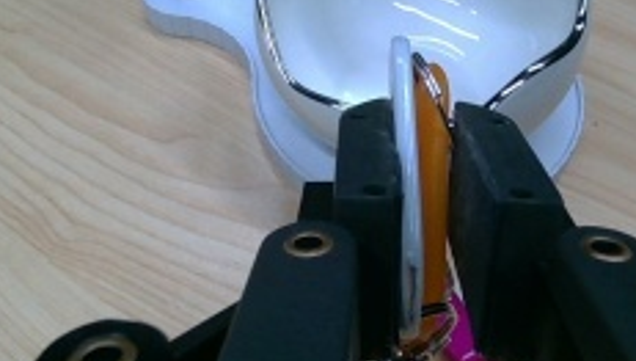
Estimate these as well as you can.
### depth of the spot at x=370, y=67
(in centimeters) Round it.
About 22cm from the camera.

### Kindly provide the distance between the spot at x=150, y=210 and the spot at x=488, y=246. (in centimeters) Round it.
They're about 22cm apart.

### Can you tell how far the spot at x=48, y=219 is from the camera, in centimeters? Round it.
Looks like 28cm.

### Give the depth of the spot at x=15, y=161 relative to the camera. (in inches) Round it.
Depth: 12in.

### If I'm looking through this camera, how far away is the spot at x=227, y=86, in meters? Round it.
It's roughly 0.32m from the lens.

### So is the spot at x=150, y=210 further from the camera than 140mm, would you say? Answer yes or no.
yes

